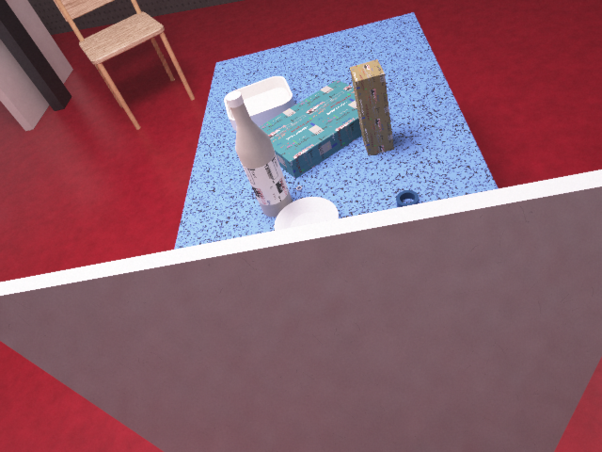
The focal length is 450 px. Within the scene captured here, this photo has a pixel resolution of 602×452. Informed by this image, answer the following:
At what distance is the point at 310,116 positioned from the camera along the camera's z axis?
119.2cm

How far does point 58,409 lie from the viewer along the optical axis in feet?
5.097

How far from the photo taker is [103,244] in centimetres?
209.0

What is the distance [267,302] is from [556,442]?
0.738m

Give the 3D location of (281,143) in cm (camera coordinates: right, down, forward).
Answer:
(-4.9, -20.8, 114.1)

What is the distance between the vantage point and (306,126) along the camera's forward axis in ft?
3.822

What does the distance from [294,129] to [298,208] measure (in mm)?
250

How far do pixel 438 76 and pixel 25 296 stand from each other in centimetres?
114.9

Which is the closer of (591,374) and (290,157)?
(591,374)

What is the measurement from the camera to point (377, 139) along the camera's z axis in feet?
3.544

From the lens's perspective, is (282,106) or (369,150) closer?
(369,150)

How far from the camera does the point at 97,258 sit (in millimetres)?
2035

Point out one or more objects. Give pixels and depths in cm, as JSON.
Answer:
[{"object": "bottle", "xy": [259, 159], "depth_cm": 92.9}, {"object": "box", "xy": [372, 106], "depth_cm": 101.5}, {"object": "tray", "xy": [264, 100], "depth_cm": 141.2}]

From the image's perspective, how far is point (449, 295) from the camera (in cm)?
51.2

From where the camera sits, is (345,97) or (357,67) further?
(345,97)

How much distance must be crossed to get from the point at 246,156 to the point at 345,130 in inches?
12.63

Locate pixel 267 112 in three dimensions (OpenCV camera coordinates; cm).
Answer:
(-9.6, -32.7, 130.3)

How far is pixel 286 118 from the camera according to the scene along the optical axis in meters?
1.215
